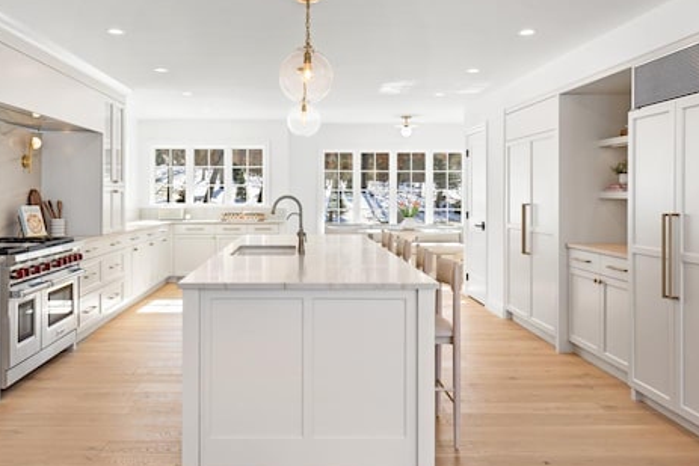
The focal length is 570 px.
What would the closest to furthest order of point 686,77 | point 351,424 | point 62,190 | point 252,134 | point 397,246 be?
point 351,424 < point 686,77 < point 397,246 < point 62,190 < point 252,134

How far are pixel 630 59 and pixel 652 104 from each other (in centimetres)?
43

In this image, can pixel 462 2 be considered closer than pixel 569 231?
Yes

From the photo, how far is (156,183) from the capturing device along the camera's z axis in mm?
8323

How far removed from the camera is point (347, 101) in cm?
688

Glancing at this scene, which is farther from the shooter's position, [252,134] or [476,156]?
[252,134]

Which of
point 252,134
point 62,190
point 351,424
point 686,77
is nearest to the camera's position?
point 351,424

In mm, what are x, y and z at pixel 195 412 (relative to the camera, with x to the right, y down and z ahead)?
(-672, 779, 2456)

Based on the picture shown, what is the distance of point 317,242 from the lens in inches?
181

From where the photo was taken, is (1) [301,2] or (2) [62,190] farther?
(2) [62,190]

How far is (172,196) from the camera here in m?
8.33

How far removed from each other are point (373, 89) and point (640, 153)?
3.17m

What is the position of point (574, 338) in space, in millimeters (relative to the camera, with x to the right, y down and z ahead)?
(1726, 810, 4589)

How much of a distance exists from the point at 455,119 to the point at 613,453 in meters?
6.42

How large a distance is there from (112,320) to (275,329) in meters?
3.59

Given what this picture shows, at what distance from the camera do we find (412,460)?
257 cm

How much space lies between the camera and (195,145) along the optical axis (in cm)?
834

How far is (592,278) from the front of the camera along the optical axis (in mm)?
4277

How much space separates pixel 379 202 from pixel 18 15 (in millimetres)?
6439

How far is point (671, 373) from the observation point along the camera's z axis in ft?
10.8

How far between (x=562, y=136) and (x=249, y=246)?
2596 millimetres

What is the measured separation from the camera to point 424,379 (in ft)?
8.32

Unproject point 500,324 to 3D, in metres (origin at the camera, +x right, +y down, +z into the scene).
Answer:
(1.43, 0.87, 5.61)
